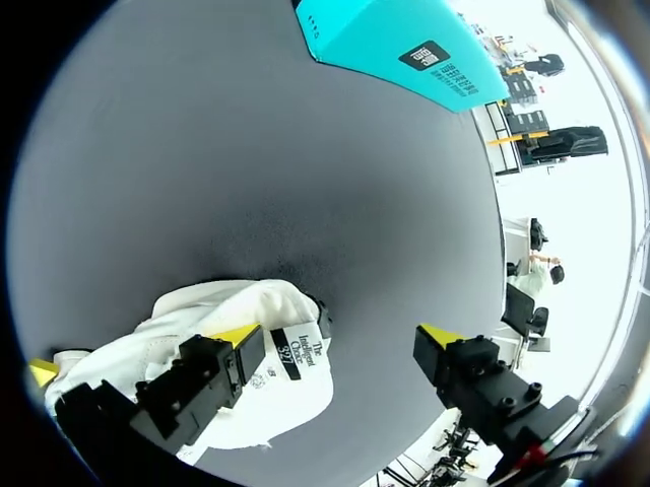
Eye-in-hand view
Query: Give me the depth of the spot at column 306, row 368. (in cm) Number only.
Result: 12.0
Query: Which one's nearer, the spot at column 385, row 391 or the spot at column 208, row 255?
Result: spot at column 208, row 255
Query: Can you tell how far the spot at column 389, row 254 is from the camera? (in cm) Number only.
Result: 23.1
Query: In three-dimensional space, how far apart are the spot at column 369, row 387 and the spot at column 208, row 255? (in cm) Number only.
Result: 22.6
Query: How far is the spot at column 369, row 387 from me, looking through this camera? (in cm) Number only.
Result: 22.0
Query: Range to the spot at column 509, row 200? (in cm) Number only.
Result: 205.7
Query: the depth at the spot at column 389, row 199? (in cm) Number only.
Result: 23.1
